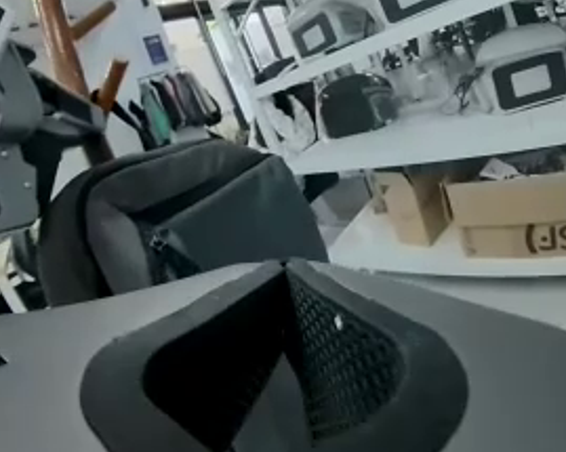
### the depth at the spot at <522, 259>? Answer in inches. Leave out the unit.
36.1

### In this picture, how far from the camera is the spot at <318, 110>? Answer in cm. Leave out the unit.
137.3

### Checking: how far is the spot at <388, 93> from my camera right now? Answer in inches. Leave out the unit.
48.7

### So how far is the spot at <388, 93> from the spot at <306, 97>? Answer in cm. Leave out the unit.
52.2

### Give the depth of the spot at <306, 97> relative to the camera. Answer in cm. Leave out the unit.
161.5

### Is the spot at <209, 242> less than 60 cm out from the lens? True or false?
True

